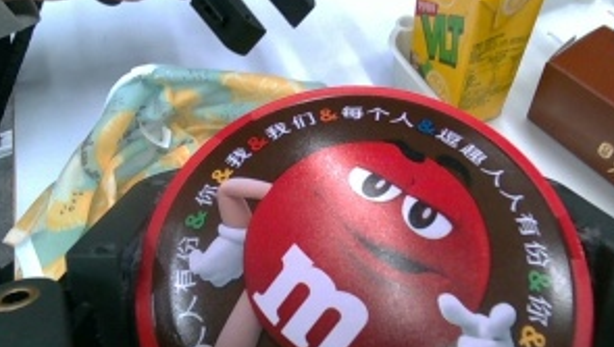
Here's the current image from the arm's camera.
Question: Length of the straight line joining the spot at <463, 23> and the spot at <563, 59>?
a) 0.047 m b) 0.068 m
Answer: b

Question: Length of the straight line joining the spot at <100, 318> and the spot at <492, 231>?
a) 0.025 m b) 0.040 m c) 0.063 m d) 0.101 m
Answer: c

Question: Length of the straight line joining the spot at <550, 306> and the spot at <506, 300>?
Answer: 0.006 m

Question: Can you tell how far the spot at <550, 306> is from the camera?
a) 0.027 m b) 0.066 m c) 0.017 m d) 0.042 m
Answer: b

